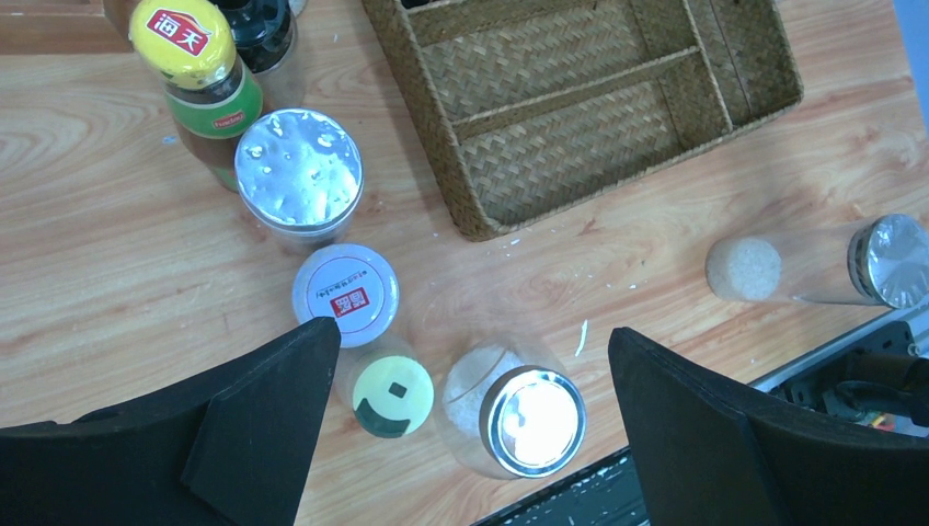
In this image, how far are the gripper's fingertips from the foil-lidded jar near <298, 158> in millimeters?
125 millimetres.
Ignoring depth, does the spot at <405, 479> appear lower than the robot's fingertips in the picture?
Yes.
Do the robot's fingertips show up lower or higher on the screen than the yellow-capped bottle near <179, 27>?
Lower.
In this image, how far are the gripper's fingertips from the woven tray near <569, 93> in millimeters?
283 millimetres.
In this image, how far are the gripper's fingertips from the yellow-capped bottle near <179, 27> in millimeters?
149 millimetres.
